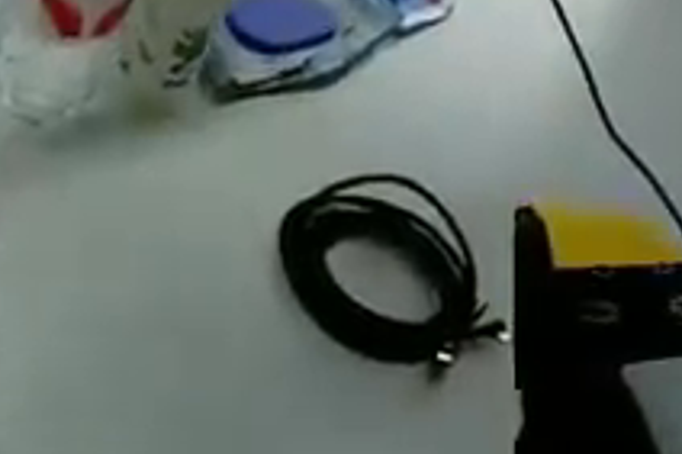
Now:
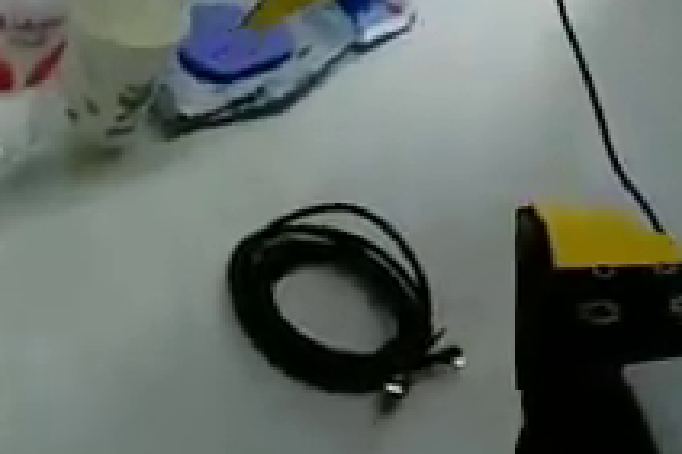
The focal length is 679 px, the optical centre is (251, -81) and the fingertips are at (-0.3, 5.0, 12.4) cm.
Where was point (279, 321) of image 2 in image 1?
[330, 287]
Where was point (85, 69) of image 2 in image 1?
[147, 18]
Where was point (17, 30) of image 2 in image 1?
out of view
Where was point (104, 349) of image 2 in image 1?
[153, 306]
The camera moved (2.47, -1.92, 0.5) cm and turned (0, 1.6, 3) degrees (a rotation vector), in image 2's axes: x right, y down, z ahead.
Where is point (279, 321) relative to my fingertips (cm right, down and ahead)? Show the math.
Same point in image 1: (330, 287)
Lens distortion: too large to triangulate
Depth ≈ 27.4 cm
Right of the camera ≈ 1.3 cm
Down from the camera ≈ 18.6 cm
From the fingertips = (right, down, depth) - fingertips = (1.3, 18.6, 27.4) - (-0.3, 5.0, 12.4) = (1.6, 13.6, 15.0) cm
Would closing now pinch that exact spot? no
